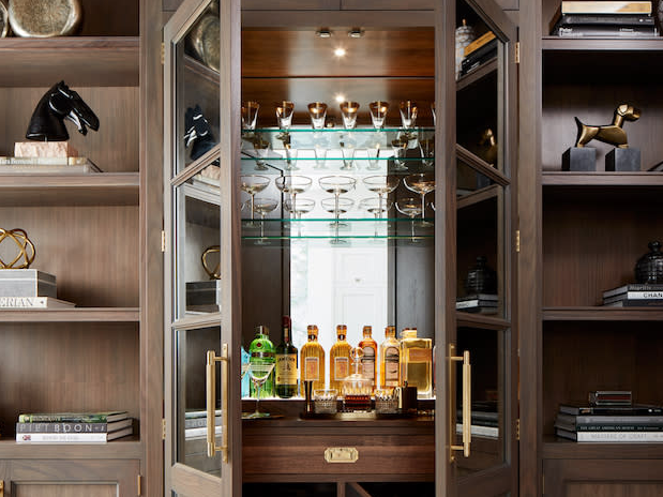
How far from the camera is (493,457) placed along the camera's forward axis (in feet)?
8.46

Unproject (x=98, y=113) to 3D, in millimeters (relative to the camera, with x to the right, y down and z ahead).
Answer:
(-869, -505, 3327)

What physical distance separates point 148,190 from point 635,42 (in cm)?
164

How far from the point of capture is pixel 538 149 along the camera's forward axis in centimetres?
283

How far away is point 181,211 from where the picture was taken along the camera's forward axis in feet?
8.83

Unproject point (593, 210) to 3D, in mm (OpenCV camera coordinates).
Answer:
(964, -140, 3241)

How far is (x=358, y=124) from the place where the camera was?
10.8ft

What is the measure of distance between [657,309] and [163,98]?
1723 millimetres

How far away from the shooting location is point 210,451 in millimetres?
2386

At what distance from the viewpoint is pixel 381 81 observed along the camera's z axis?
3.29m

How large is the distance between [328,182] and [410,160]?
1.00 ft

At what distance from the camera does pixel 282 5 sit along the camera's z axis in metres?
2.83

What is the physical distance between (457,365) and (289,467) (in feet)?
2.50

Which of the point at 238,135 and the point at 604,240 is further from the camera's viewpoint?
the point at 604,240

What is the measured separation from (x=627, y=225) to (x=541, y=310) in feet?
2.20

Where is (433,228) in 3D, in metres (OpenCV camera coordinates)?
(0.37, -0.07, 3.24)

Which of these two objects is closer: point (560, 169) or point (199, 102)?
point (199, 102)

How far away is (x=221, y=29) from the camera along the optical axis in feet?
7.56

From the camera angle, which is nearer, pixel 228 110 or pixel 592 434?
pixel 228 110

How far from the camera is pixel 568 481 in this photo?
9.08ft

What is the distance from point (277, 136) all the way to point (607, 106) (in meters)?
1.23
